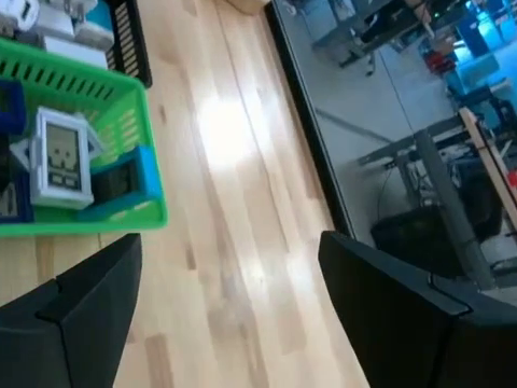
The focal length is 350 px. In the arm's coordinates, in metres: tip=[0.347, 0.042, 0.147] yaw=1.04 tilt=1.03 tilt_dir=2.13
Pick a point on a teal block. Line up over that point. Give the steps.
Teal block: at (147, 171)
Where the gripper would land: (66, 320)
Offset right in the image ≈ 0.013 m
Offset up in the image ≈ 0.083 m
Image right, in the arm's axes = (cos(yaw), sin(yaw)) = (cos(1.04), sin(1.04)) = (0.506, 0.862)
Image up, in the arm's axes = (-sin(yaw), cos(yaw)) = (-0.862, 0.506)
Move = offset right · image right + offset up · image up = 0.013 · (0.506, 0.862) + 0.083 · (-0.862, 0.506) = (-0.065, 0.053) m
Goal = tip + move = (0.347, 0.042) + (-0.065, 0.053) = (0.282, 0.095) m
Length of the move = √((-0.065)² + 0.053²) = 0.084 m
Lined up already (within 0.02 m)? 0.084 ≥ 0.02, so no
